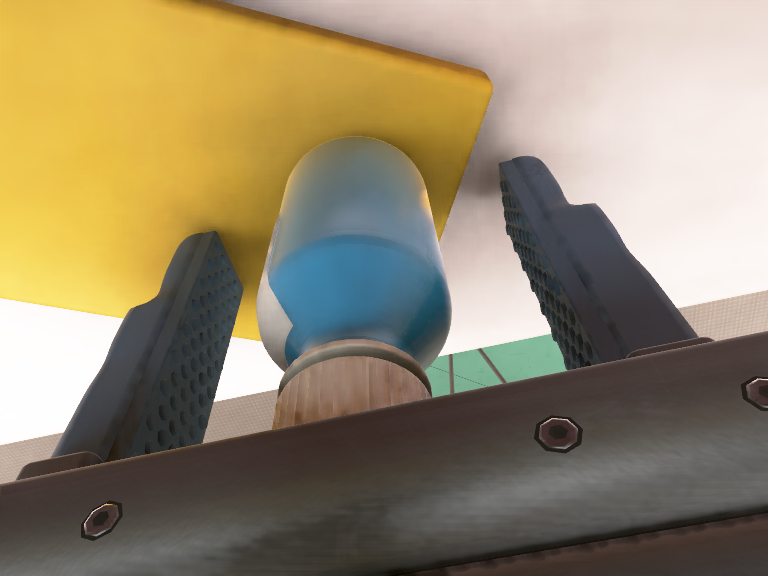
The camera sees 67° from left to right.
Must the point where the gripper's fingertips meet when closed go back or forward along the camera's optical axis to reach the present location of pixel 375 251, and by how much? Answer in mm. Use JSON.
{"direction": "back", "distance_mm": 57}

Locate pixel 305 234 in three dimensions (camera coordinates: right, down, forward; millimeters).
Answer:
(-14, -9, 101)

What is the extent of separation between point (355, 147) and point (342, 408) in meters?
0.07

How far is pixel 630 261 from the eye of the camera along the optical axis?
0.10 meters

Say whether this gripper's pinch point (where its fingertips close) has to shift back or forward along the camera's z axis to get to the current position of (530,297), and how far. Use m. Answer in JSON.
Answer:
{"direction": "forward", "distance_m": 0.031}

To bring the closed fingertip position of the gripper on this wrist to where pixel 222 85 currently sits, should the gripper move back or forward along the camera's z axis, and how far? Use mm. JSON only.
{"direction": "back", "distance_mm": 22}

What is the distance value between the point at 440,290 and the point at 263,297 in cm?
3.1

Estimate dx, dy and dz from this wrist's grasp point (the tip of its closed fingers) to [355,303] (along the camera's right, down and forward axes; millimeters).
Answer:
(1, 18, -60)

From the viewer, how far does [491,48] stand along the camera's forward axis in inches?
5.48

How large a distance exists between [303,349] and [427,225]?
0.123 feet

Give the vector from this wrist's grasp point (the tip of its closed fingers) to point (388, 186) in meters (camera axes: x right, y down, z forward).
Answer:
(0.006, -0.005, -0.036)

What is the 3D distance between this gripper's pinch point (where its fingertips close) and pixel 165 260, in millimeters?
54

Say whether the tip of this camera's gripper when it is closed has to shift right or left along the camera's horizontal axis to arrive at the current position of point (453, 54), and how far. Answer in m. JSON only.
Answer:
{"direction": "right", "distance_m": 0.022}

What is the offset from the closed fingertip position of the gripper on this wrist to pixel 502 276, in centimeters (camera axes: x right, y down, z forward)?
(4.2, 1.2, 2.6)

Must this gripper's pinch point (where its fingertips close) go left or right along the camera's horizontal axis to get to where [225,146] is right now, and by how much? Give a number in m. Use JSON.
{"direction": "left", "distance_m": 0.033}

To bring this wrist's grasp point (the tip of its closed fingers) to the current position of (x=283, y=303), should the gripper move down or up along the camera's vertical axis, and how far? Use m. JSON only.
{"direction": "down", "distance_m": 0.018}

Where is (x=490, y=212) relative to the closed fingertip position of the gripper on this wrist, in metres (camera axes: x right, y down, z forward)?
(0.036, -0.006, 0.013)

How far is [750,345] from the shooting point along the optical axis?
0.06 meters

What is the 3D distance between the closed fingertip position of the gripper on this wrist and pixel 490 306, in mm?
55

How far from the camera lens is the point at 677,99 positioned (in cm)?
14.8
